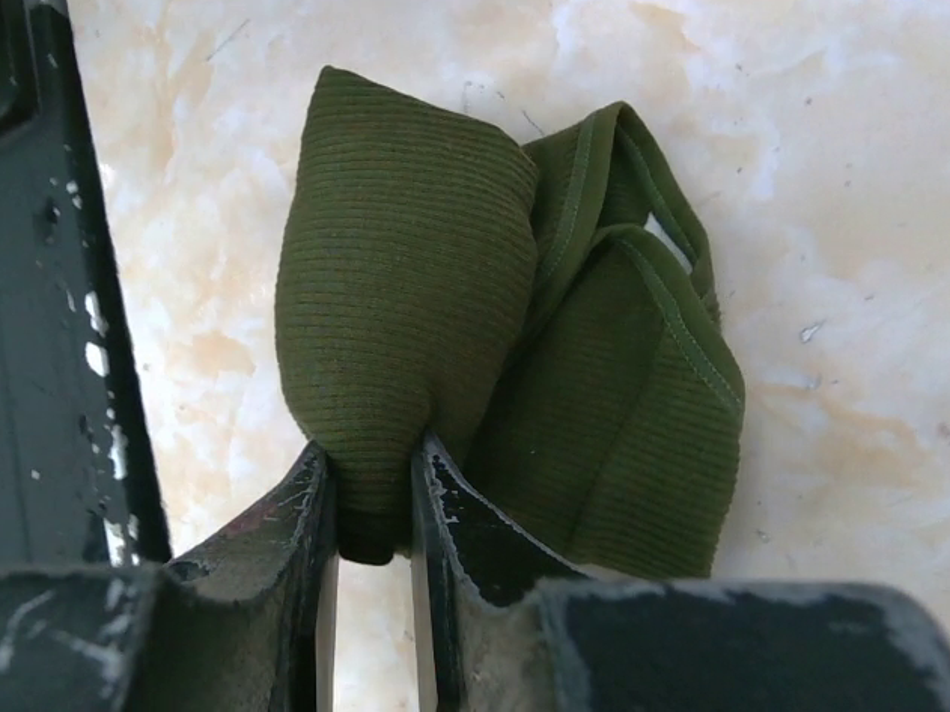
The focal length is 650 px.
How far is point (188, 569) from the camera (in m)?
0.075
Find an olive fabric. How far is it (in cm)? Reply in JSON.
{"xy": [497, 319], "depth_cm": 13.5}
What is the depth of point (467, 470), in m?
0.153
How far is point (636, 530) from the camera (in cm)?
13.5
